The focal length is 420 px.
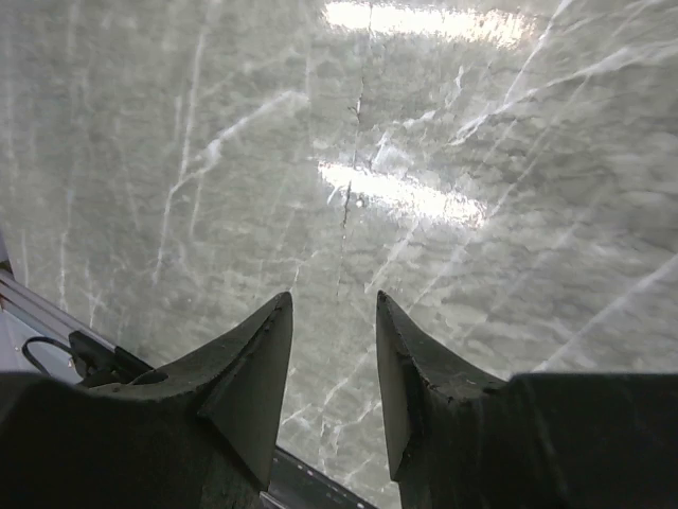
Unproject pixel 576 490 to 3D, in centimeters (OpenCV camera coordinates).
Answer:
(1.6, 1.6, 2.8)

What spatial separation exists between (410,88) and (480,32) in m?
0.04

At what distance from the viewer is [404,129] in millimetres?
225

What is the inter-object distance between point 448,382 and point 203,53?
0.28 meters

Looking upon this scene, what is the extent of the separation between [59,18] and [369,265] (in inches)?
12.81

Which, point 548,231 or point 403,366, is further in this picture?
point 548,231

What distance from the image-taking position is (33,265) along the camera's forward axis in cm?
52.3

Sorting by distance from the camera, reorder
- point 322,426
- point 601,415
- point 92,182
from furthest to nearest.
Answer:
point 92,182 → point 322,426 → point 601,415

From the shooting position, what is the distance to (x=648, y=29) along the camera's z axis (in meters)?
0.16

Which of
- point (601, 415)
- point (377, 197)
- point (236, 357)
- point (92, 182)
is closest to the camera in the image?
point (601, 415)

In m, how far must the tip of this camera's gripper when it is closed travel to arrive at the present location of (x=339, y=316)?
0.15

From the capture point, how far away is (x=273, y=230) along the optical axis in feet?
0.97

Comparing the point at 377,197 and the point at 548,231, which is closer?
the point at 548,231

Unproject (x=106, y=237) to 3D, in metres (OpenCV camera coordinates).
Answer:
(-0.241, -0.015, 0.412)

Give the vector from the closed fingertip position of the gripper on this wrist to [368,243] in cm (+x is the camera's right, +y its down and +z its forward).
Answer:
(1.8, -2.4, 11.1)

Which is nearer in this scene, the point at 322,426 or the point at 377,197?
the point at 377,197

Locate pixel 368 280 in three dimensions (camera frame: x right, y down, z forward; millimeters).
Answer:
(13, 18, 270)

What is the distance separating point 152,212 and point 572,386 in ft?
1.25

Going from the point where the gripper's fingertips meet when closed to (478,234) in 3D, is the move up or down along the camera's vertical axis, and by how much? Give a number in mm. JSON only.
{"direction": "up", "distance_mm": 28}

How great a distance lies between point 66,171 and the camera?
0.41 metres

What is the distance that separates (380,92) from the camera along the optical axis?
0.735 feet

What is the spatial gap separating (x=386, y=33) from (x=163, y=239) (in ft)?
0.85

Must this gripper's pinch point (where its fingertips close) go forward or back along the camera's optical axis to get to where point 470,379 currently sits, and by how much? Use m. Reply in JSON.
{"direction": "back", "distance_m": 0.074}

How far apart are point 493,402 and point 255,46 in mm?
266

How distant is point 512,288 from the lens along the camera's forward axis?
0.737 ft

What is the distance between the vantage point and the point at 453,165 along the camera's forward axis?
21.8 centimetres

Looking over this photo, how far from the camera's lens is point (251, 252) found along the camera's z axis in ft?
1.03
